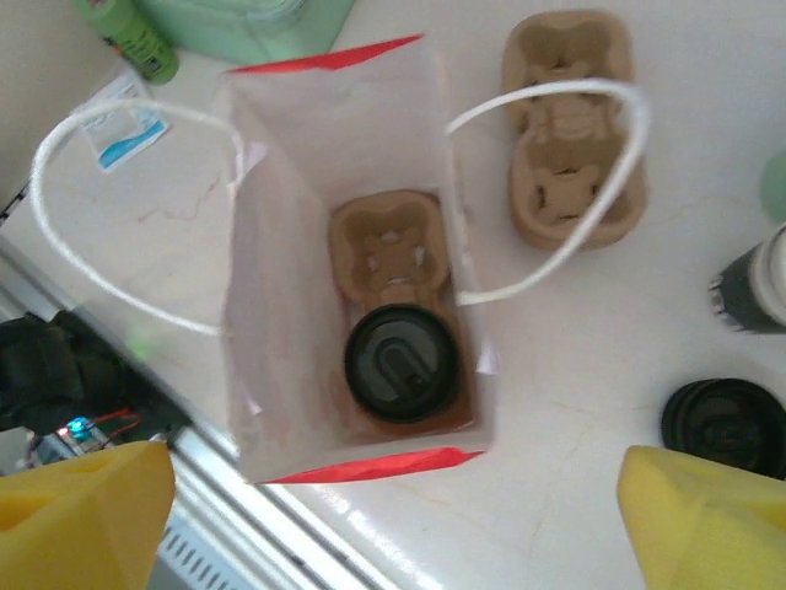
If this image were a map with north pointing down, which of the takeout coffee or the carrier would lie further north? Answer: the takeout coffee
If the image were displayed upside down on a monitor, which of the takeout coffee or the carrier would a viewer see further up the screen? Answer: the takeout coffee
